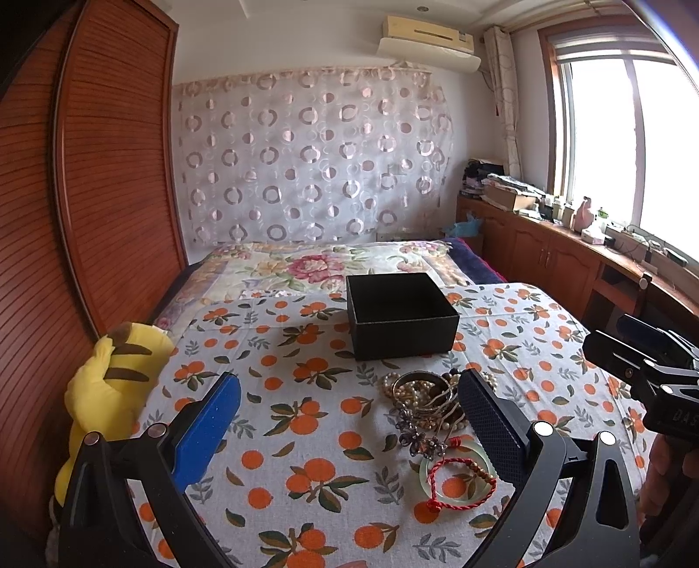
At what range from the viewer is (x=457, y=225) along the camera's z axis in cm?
183.4

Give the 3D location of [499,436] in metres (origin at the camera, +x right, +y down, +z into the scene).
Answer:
(0.048, 0.045, 0.068)

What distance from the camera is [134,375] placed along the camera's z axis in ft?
1.26

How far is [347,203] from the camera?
6.927ft

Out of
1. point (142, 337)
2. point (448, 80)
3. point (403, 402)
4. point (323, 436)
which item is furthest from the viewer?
point (448, 80)

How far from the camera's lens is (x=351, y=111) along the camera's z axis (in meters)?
1.74

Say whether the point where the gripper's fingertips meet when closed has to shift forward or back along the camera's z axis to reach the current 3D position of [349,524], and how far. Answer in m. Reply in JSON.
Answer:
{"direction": "forward", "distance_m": 0.021}

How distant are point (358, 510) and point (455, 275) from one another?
1.17 meters

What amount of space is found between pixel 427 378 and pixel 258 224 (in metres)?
2.10

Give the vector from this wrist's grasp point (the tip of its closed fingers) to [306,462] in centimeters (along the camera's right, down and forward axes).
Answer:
(-3.8, 11.1, 7.4)

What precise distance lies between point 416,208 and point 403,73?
1.22 metres

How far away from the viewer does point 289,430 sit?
23.4cm

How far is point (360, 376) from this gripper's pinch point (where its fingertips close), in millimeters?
179

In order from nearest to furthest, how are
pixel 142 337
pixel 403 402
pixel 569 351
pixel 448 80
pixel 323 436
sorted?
1. pixel 323 436
2. pixel 403 402
3. pixel 569 351
4. pixel 142 337
5. pixel 448 80

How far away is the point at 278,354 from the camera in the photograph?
33.4cm

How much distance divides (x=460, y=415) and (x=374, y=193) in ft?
6.91

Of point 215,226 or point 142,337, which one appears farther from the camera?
point 215,226

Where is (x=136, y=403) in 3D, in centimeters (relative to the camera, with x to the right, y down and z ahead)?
(-38.6, 19.3, 34.7)

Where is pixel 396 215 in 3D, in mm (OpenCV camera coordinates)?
(402, -698, 2186)

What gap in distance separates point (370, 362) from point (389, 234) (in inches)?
81.50

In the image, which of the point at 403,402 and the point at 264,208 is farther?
the point at 264,208

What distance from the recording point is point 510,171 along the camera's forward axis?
68.65 inches

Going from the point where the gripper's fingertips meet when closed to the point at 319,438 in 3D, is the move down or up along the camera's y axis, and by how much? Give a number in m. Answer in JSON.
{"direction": "down", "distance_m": 0.098}

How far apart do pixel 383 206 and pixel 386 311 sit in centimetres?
191.8

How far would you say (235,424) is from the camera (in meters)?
0.23

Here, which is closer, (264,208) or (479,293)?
(479,293)

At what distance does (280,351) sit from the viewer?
0.34 metres
